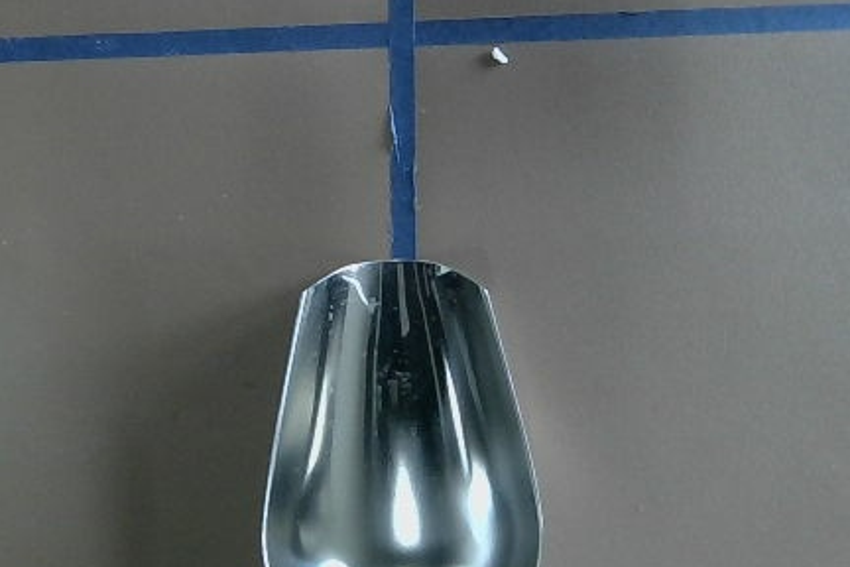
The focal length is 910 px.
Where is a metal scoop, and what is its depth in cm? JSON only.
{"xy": [400, 485], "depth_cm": 33.3}
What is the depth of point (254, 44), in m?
0.365
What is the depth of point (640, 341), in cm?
35.0
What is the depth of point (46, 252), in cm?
37.1
